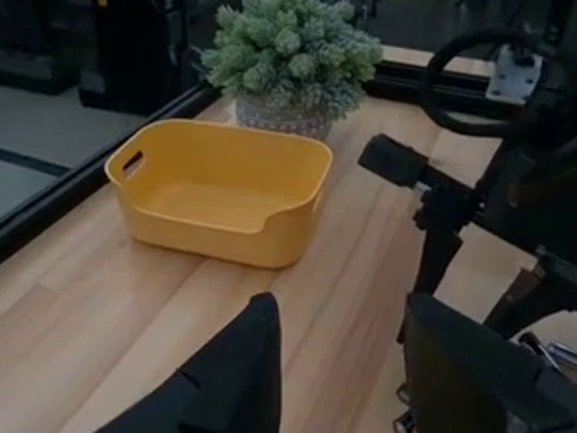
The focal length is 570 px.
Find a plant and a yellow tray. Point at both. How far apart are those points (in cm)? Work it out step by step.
Plant: pixel (290, 59), depth ≈ 46.8 cm
Yellow tray: pixel (219, 182), depth ≈ 48.0 cm
Difference across the image ≈ 11.6 cm
Depth difference = 48.0 − 46.8 = 1.2 cm
Straight-line distance = √(difference across the image² + depth difference²) = √(11.6² + 1.2²) = 11.7 cm
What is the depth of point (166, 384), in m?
0.071
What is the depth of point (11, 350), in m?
0.343
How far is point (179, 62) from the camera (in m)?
2.478
